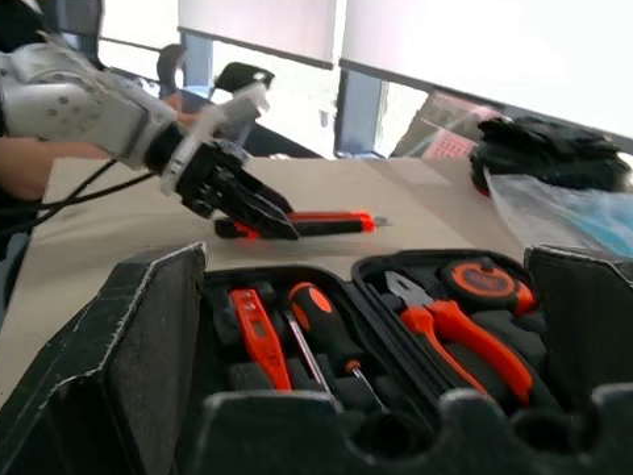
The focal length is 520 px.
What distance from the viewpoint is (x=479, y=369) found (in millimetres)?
287

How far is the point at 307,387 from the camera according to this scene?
0.859ft

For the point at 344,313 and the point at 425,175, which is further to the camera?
the point at 425,175

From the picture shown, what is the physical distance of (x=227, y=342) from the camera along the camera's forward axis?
0.968ft

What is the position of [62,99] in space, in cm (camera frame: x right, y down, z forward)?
(-17.2, -9.4, 36.1)

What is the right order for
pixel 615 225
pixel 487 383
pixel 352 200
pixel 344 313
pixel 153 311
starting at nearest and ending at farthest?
pixel 153 311 < pixel 487 383 < pixel 344 313 < pixel 615 225 < pixel 352 200

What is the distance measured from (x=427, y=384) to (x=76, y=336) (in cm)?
22.5

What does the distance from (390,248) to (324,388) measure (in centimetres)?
22.5

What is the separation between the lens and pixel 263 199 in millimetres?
429

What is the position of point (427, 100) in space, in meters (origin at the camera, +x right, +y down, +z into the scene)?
(0.257, -0.316, 1.196)

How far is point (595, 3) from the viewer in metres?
0.955

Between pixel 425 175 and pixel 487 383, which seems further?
pixel 425 175

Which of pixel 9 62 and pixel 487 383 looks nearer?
pixel 487 383

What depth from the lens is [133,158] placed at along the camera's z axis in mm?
418

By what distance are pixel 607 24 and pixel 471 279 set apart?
82.4 centimetres

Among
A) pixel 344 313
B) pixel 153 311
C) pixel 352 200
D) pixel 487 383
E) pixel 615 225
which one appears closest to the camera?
pixel 153 311

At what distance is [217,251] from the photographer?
431 millimetres

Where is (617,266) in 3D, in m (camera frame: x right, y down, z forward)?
(0.043, 0.004, 0.072)

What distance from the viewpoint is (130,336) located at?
2.54 inches

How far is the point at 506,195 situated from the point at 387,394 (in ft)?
1.176

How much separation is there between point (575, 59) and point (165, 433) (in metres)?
1.134

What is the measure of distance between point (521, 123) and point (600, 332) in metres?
0.666

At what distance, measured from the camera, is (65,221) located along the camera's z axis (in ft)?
1.505
